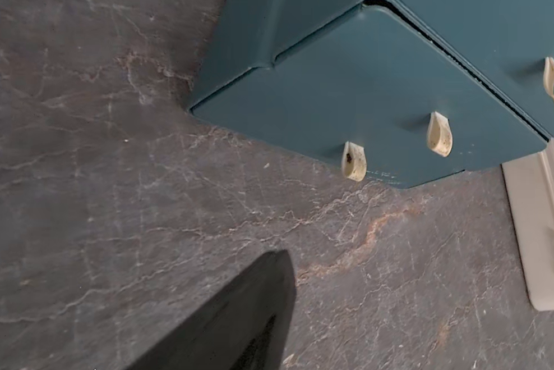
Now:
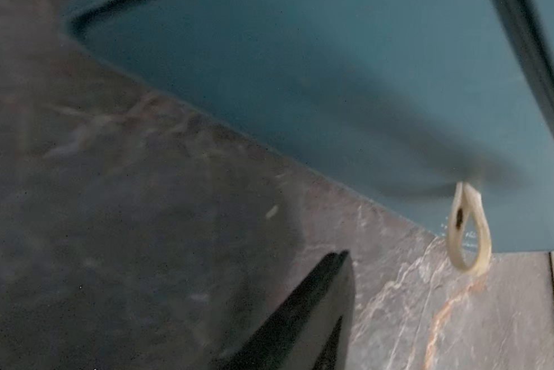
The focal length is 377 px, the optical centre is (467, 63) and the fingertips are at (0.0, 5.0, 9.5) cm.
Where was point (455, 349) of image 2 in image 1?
[391, 239]
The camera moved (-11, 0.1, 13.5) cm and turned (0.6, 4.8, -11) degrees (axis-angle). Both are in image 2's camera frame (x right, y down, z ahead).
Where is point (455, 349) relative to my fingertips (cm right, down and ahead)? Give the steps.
Same point in image 1: (391, 239)
Lens distortion: small
With the camera's turn undone = (391, 239) rotated by (-0.6, -4.8, 11) degrees = (323, 227)
Parallax in x = 323 - 455 = -132 px
Pixels from centre = 323 - 467 = -144 px
Depth = (focal length * move right - pixels from centre * move ahead) / parallax = (377 * (-11) - (-144) * 13.5) / (-132) = (-4147 - (-1944)) / (-132) = -2203 / (-132) = 16.7 cm
Right of the camera ~ -0.6 cm
Down from the camera ~ 11.9 cm
From the fingertips = (right, down, depth) - fingertips = (-0.6, 11.9, 16.7) - (0.0, 5.0, 9.5) = (-0.6, 6.9, 7.2) cm
Is that point where the fingertips would close? no
